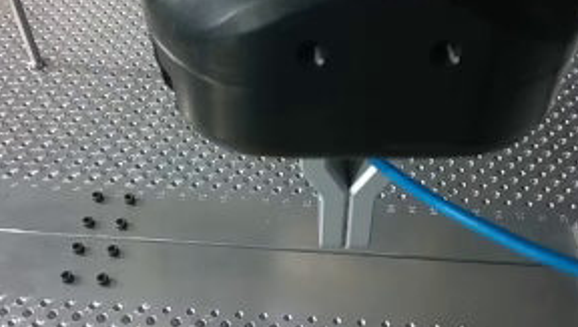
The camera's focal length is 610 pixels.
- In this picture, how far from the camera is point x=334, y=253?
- 21.1 inches.
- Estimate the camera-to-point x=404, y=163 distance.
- 24.2 inches.
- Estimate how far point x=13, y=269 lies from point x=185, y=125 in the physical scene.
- 8.8 inches.
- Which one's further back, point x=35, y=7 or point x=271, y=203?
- Point x=35, y=7.
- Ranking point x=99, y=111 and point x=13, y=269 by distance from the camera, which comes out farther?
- Point x=99, y=111.
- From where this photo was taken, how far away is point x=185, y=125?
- 25.6 inches.
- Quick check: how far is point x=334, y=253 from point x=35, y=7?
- 20.9 inches.
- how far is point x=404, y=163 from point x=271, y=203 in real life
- 5.7 inches.
